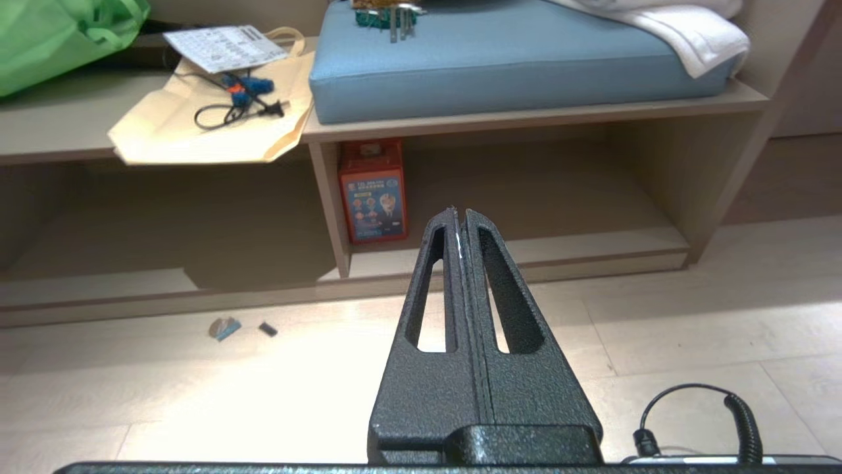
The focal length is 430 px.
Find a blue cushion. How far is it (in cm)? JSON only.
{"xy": [501, 54], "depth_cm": 68.5}
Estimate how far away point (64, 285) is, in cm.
93.4
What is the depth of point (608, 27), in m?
0.736
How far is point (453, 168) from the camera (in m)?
1.218
